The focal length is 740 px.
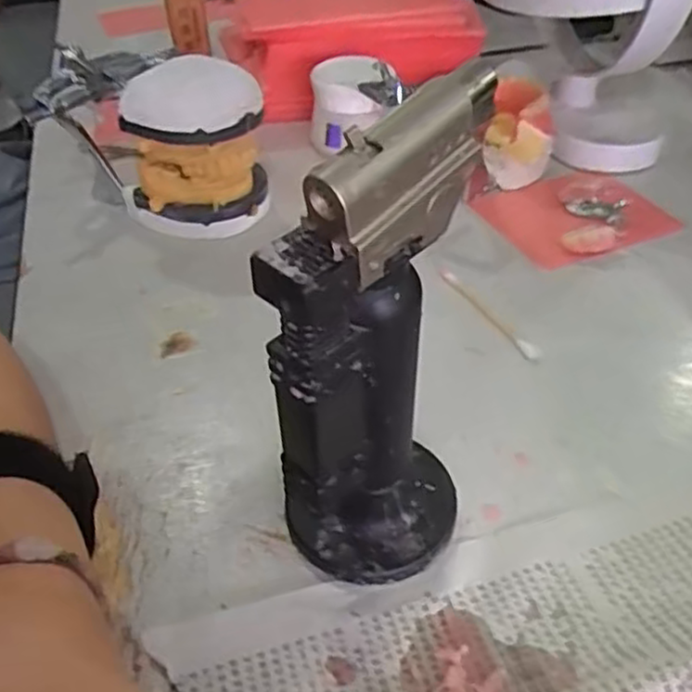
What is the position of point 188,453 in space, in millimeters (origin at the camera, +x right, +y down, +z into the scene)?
(-62, 42, 292)

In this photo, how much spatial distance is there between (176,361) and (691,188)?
323mm

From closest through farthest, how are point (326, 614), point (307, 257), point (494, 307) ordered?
point (307, 257) < point (326, 614) < point (494, 307)

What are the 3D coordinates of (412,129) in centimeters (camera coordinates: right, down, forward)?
(1.6, -5.1, 17.3)

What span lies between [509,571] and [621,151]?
29.8 centimetres

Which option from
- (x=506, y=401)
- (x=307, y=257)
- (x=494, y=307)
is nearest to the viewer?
(x=307, y=257)

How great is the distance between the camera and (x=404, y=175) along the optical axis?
17.2cm

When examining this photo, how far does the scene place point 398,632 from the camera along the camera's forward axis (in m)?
0.234

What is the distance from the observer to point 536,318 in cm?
35.0

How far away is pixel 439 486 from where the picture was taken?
0.881 feet

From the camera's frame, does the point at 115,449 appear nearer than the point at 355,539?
No

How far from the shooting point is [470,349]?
1.083ft

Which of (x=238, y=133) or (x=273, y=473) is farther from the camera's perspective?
(x=238, y=133)

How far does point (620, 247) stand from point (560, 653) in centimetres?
22.9

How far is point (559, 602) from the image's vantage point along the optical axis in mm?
241

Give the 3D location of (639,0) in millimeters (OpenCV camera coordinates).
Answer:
(155, -183, 391)

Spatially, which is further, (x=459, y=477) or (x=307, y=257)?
(x=459, y=477)

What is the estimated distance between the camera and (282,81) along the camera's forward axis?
47.8cm

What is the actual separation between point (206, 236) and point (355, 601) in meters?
0.224

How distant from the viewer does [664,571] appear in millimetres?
248

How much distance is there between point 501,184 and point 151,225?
205 millimetres

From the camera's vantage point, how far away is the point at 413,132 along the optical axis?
0.174 metres

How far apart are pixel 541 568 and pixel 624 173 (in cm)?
28.9
